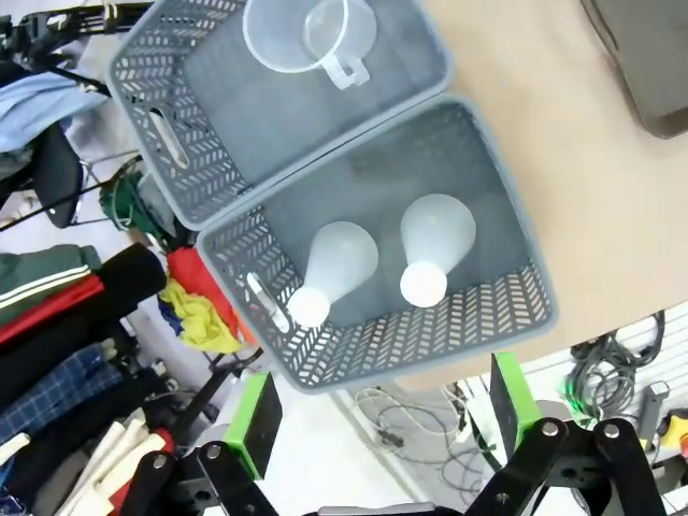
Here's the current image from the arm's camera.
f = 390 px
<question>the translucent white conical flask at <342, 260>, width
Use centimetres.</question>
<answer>5.9 centimetres</answer>
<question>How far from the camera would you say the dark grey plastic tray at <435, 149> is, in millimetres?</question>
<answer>399 millimetres</answer>
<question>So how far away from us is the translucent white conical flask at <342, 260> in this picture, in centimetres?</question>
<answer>41.1 centimetres</answer>
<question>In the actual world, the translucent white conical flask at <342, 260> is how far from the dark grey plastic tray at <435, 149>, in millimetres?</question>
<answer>155 millimetres</answer>
